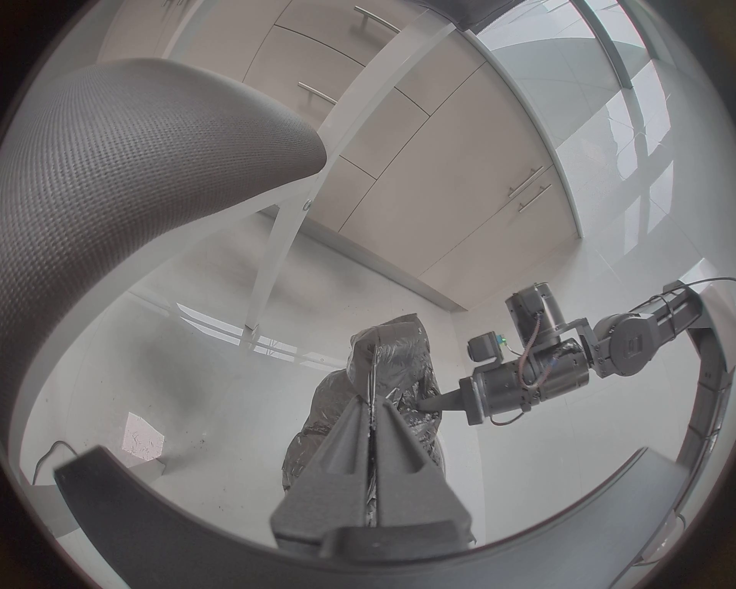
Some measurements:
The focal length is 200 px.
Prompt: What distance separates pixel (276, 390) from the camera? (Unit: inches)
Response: Approximately 15.5 inches

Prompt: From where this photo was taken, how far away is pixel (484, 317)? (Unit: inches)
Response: Approximately 35.8 inches

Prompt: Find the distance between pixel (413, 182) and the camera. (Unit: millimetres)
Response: Approximately 520 millimetres

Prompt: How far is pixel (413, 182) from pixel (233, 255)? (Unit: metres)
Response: Approximately 0.558 metres

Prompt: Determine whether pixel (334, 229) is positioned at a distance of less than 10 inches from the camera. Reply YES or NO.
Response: NO

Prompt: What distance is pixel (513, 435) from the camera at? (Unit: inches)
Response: Approximately 22.5 inches

